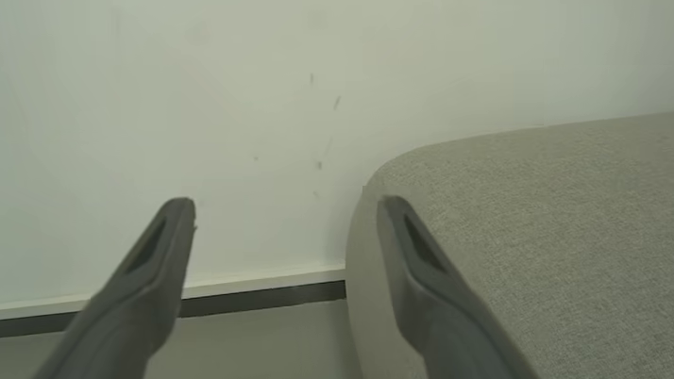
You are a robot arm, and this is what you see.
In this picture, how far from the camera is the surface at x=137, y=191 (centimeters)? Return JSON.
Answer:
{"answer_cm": 65.8}
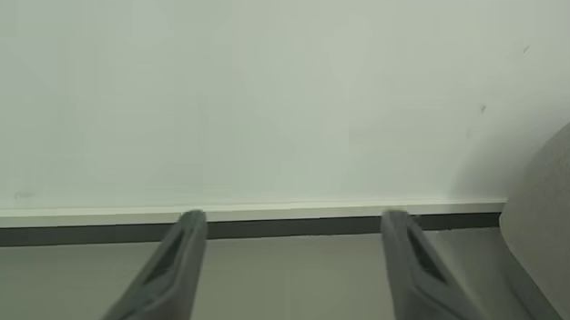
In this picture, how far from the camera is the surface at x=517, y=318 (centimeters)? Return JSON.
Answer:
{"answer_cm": 67.0}
